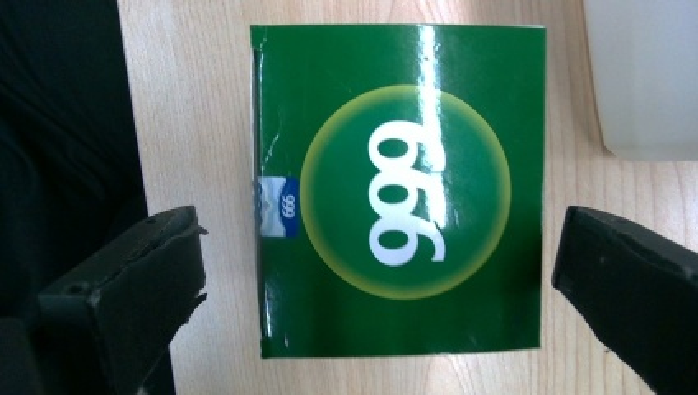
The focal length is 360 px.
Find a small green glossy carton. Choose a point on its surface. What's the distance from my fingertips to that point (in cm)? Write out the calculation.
Where the fingertips would meet: pixel (376, 218), depth ~ 11.2 cm
Small green glossy carton: pixel (400, 106), depth ~ 8.8 cm
Forward = object depth - fingertip depth = 8.8 - 11.2 = -2.4 cm
Right of the fingertips ~ 0.4 cm
Down from the fingertips ~ -2.9 cm
Distance = sqrt(forward**2 + right**2 + down**2) = sqrt((-2.4)**2 + 0.4**2 + (-2.9)**2) = 3.8 cm
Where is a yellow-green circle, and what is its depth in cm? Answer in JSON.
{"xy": [379, 94], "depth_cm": 8.8}
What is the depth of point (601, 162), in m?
0.169
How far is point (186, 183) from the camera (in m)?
0.162
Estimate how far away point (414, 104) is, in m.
0.088
